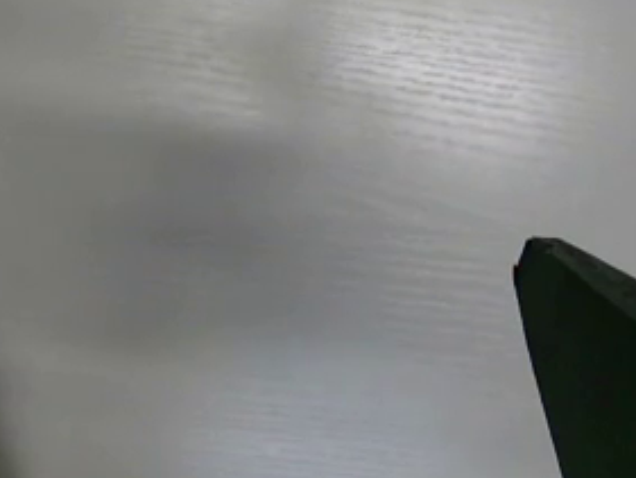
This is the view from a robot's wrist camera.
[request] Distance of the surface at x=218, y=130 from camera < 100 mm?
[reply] No.
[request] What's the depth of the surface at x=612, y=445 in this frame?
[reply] Approximately 118 mm.
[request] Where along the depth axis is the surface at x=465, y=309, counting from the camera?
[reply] Depth: 316 mm.
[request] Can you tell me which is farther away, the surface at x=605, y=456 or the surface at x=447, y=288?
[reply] The surface at x=447, y=288 is further away.
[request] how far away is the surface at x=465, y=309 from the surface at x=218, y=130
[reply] Around 105 mm, point to point.
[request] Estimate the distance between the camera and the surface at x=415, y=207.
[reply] It's 308 mm away.
